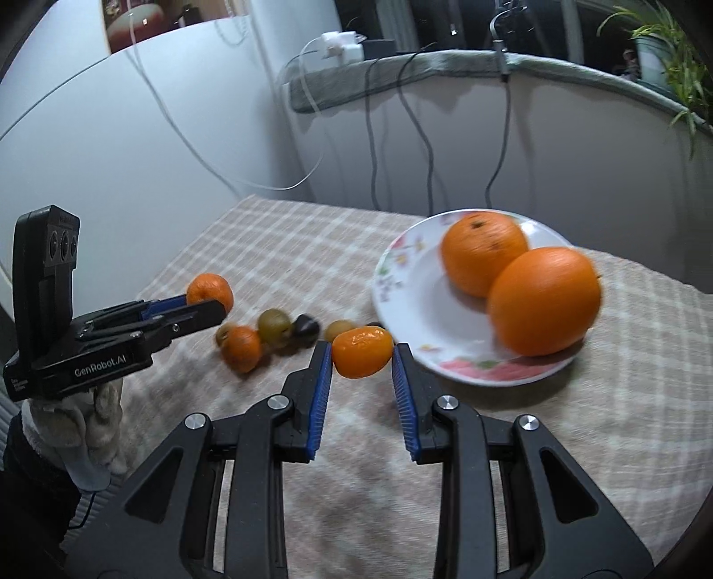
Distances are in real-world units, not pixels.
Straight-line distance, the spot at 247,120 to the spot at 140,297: 387 mm.
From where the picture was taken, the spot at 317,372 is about 94 mm away.
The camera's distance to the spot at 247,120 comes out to 448 mm.
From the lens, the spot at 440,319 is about 205 mm away.
